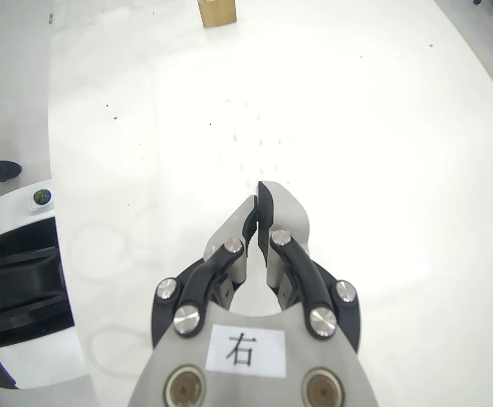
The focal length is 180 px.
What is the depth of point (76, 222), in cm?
18.7
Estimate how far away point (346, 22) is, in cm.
22.6
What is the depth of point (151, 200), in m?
0.187
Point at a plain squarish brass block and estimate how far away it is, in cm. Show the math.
Position in the image: (218, 13)
Edge pixels: (200, 14), (236, 11)
Apparent size = √((236 - 200)² + (14 - 11)²) = 36 px
True size ≈ 4.5 cm
Depth = focal length × true size / apparent size = 180 × 4.5 / 36 = 22.5 cm
